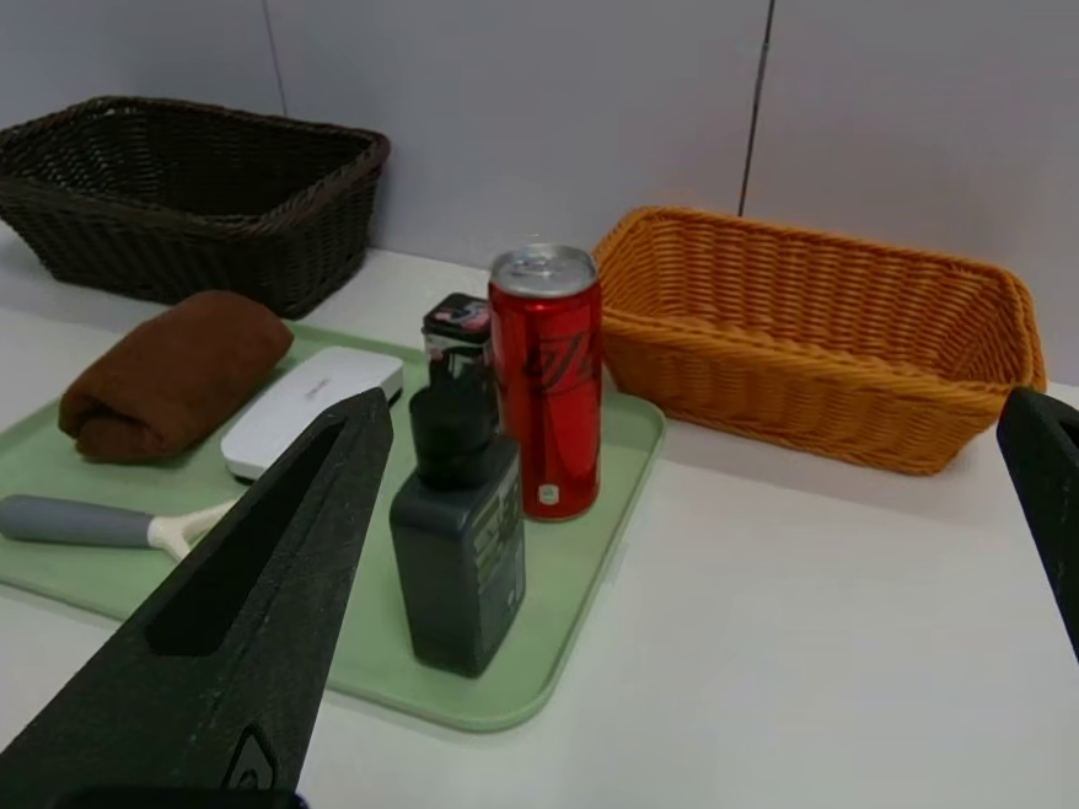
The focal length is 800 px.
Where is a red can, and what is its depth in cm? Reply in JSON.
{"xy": [543, 274], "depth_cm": 38.0}
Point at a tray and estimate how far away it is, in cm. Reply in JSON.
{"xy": [101, 579], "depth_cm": 40.4}
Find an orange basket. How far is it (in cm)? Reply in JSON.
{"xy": [832, 336], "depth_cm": 62.0}
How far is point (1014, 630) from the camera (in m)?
0.420
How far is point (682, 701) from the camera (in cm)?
37.0
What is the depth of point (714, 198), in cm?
61.7
